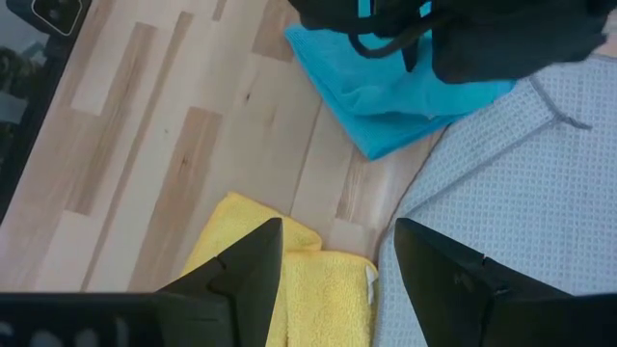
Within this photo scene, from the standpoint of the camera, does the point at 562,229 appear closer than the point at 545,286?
No

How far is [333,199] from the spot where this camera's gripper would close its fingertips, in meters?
0.21

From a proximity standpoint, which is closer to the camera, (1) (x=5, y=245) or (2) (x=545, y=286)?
(2) (x=545, y=286)

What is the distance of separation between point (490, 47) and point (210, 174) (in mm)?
263

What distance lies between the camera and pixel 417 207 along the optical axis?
314 millimetres

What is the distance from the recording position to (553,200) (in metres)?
0.32

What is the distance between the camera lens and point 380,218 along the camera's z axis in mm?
315

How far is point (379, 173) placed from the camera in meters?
0.32

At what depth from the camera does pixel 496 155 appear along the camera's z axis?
323mm

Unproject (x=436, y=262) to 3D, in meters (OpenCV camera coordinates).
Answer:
(0.031, 0.022, 0.078)

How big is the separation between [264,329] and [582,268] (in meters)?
0.37

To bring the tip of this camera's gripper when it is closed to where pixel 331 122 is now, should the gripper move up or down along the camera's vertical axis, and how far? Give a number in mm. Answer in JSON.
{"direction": "up", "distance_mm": 73}

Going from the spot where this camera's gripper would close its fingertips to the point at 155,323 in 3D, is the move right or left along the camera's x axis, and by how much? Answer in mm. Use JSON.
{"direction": "left", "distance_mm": 28}

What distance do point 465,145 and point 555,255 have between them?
0.467 feet

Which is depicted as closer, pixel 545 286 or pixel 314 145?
pixel 545 286

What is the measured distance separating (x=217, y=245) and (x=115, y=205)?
0.368 feet

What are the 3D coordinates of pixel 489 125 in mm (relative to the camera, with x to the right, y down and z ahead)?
(188, -52, 326)

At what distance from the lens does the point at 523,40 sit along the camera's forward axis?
0.410ft

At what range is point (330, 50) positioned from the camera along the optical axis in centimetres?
32.8

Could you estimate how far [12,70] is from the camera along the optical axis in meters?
0.30

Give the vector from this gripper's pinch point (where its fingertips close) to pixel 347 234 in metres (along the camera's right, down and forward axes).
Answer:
(0.027, 0.041, 0.203)

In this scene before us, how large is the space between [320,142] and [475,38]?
201 mm

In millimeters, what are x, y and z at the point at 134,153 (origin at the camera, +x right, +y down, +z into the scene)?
(-180, -22, 319)

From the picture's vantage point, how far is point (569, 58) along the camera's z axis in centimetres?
13.1

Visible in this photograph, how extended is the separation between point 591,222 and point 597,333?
14.77 inches
